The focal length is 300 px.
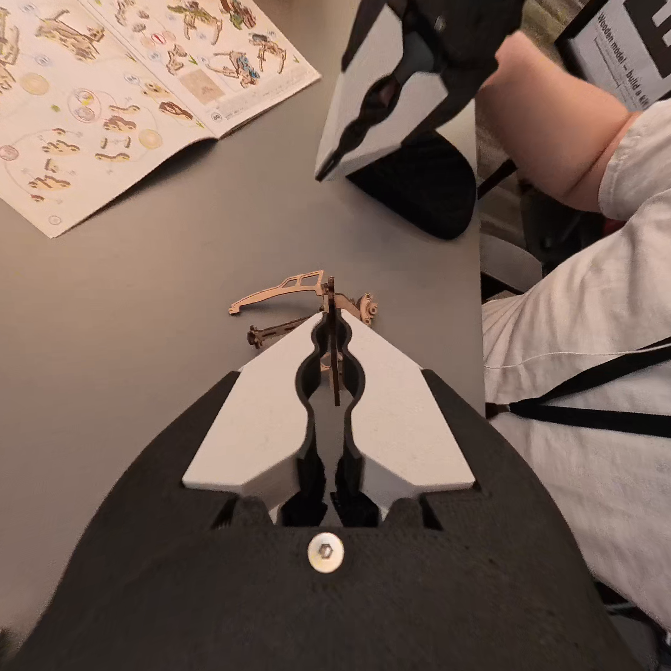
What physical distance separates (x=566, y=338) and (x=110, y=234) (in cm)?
39.0

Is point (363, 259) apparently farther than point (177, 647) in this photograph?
Yes

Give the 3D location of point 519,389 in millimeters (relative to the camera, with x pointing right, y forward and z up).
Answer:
(187, 308, -55)

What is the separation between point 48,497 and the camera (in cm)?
16.9

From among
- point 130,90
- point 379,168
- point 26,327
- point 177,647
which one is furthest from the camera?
point 379,168

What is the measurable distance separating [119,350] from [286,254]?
0.14 meters

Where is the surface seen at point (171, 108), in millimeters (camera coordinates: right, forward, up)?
(-128, 242, 178)

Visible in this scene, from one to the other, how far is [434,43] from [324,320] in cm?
20.9

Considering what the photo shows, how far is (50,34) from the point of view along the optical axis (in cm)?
21.6

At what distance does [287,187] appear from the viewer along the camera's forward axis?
0.28m

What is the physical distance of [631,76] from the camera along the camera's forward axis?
51.7 cm

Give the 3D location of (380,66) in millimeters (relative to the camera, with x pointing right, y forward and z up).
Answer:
(30, 201, 175)

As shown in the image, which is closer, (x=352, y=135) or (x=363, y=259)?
(x=352, y=135)

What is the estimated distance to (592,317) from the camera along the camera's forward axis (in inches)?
10.94

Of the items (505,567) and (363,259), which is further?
(363,259)

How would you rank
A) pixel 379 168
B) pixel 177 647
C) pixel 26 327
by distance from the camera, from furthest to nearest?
pixel 379 168 → pixel 26 327 → pixel 177 647

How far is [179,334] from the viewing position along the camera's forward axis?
0.709 ft

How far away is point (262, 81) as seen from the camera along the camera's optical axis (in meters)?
0.30

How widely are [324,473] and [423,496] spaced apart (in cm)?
18.8

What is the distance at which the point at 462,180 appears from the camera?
361mm

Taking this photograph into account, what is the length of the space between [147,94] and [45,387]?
8.77 inches

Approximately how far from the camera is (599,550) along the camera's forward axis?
0.757ft

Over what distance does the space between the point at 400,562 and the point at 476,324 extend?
1.087 ft
